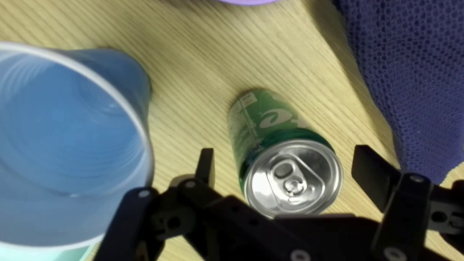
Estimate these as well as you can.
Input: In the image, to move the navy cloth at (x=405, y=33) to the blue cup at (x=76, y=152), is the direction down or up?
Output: down
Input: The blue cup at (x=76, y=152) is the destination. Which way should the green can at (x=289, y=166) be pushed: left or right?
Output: left
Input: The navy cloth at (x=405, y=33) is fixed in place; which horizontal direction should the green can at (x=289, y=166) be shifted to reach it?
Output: right
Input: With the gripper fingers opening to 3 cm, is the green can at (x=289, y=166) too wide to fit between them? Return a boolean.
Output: true
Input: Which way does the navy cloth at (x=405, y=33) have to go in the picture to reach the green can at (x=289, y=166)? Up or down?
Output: down
